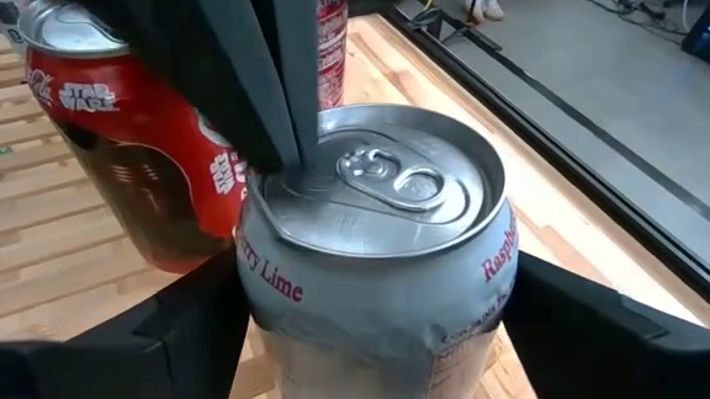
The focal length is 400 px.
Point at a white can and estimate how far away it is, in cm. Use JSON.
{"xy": [376, 239], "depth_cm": 7.5}
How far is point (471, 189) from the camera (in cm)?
8.2
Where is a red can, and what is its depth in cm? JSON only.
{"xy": [162, 165], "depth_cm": 14.3}
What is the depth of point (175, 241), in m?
0.18
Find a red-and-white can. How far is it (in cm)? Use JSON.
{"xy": [332, 6], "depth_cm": 16.4}
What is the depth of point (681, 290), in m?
0.39
